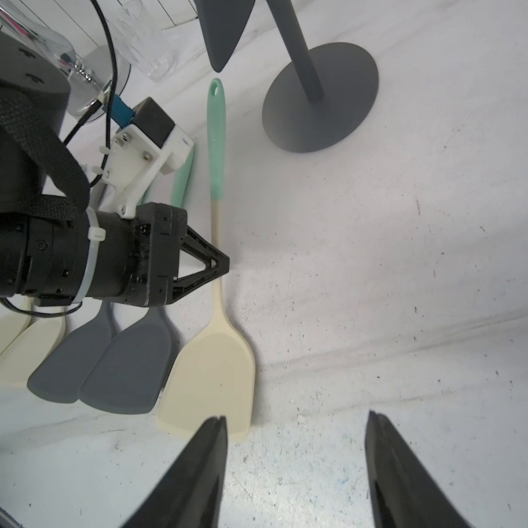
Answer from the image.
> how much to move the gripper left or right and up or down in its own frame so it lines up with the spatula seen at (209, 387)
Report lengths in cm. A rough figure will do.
8 centimetres left and 14 centimetres down
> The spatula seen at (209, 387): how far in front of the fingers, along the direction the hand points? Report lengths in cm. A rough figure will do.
About 14 centimetres
